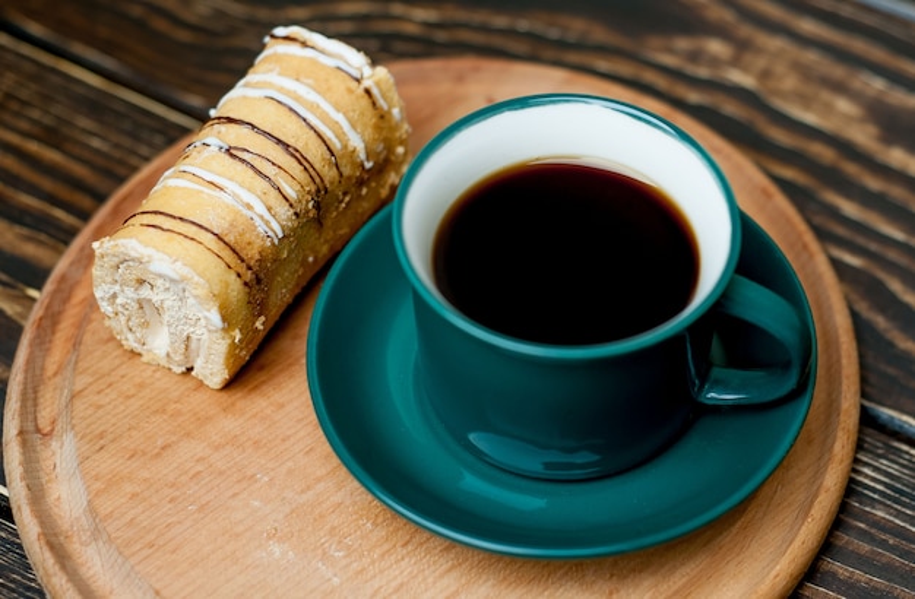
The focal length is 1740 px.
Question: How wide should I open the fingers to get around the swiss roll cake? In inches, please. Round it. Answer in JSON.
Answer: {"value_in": 2}

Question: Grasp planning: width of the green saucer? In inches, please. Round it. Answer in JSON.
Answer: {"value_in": 5}

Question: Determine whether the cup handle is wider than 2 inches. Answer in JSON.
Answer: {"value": false}

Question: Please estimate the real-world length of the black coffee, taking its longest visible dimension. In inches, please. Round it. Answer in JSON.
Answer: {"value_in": 3}

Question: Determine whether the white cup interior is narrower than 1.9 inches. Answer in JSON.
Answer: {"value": false}

